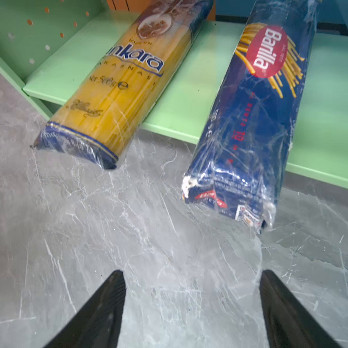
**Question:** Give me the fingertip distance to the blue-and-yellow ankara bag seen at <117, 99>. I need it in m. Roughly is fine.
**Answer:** 0.15

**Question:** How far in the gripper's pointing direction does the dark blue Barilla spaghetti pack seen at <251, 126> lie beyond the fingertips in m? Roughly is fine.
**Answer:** 0.06

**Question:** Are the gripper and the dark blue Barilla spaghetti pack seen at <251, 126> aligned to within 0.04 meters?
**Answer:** Nope.

